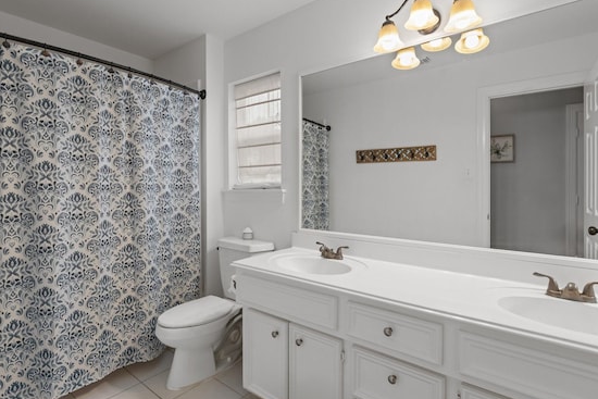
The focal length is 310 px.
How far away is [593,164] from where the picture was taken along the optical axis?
3.81ft

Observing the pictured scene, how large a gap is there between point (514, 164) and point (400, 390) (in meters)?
1.03

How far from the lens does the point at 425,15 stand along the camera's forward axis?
1.40 m

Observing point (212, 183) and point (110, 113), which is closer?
point (110, 113)

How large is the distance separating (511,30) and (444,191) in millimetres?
761

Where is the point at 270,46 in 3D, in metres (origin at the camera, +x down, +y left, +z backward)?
(-1.11, 0.21, -2.20)

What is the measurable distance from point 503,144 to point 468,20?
58 cm

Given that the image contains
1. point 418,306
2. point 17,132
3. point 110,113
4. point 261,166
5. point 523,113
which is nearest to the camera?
point 418,306

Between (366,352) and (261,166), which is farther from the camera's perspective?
(261,166)

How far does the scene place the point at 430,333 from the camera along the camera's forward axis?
42.1 inches

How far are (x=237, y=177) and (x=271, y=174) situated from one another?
0.42 metres

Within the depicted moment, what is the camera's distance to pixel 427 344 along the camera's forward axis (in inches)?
42.3

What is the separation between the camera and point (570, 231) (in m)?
1.22

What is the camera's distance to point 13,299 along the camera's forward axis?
1.62 meters

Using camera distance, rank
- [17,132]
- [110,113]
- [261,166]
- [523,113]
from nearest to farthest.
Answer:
[523,113] < [17,132] < [110,113] < [261,166]

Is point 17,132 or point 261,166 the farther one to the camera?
point 261,166

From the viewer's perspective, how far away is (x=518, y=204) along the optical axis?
1322 mm

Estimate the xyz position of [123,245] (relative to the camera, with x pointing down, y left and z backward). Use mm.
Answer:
(291, 1131, -2023)

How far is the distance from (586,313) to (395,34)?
1417 millimetres

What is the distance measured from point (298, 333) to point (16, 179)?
163cm

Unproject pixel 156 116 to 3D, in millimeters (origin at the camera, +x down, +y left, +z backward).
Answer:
(-582, 998, -2159)

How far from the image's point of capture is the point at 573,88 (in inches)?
46.2

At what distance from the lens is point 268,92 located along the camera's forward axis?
2.26 meters
